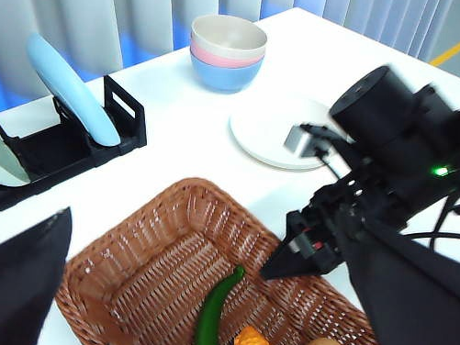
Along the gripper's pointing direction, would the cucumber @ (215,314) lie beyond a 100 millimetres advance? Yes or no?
Yes.
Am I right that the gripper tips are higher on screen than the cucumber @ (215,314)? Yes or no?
Yes.
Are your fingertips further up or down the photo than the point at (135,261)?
Up.
